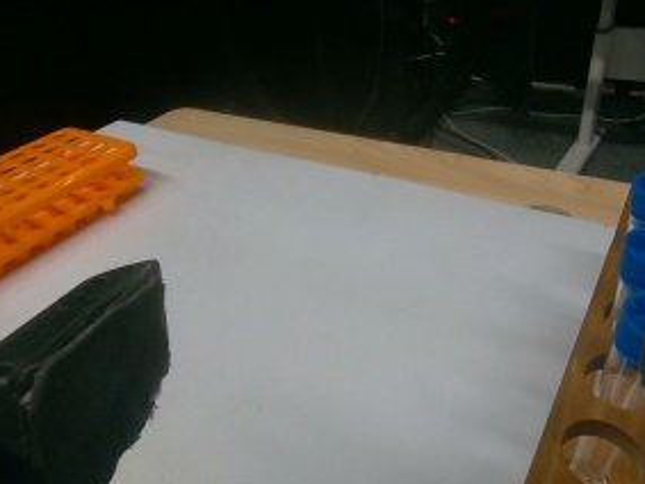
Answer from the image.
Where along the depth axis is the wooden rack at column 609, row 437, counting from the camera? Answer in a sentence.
It's 14.5 cm away.
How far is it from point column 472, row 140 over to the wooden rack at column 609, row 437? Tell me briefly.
Straight line: 178.1 cm.
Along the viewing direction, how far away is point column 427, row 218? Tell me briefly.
Looks like 39.0 cm.
